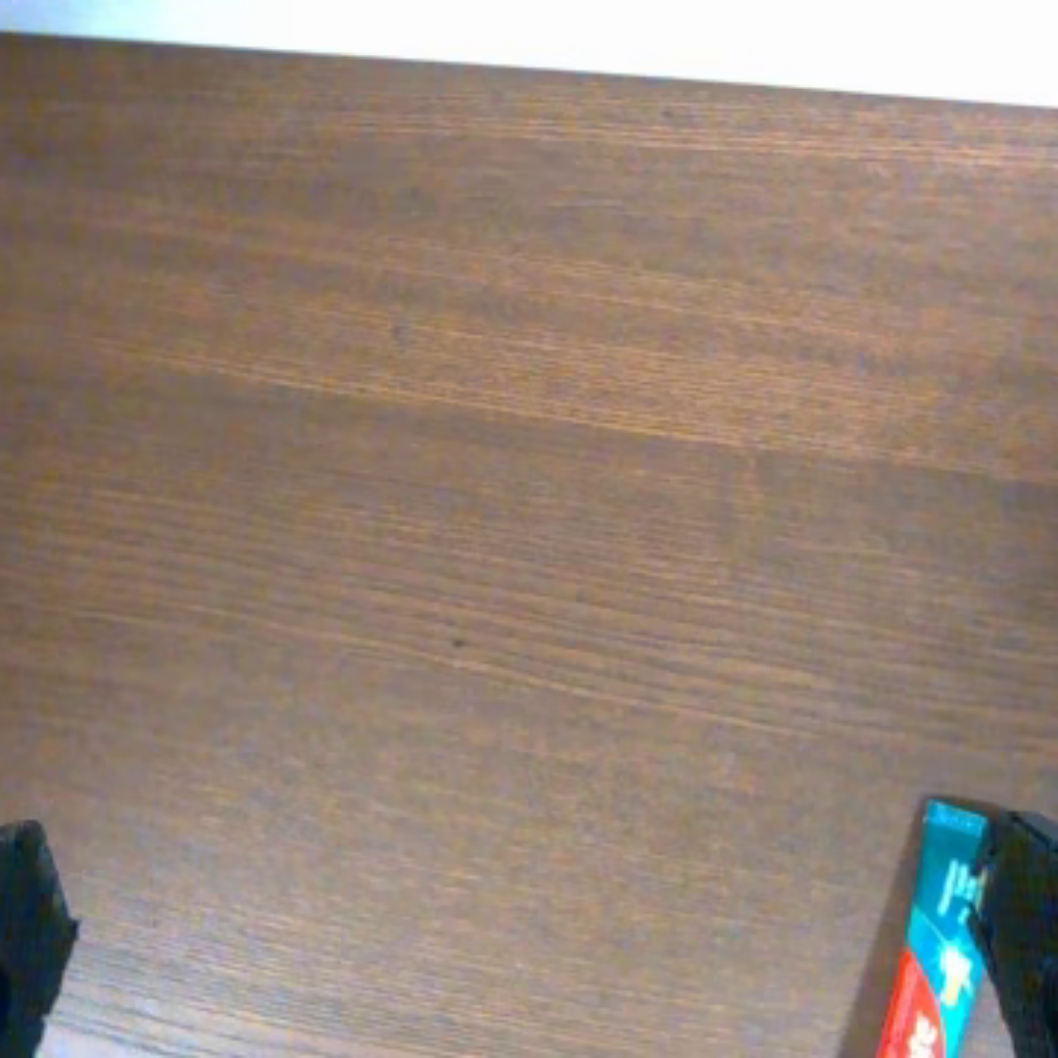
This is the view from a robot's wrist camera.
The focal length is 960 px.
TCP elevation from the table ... 271 millimetres
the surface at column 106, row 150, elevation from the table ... 0 millimetres
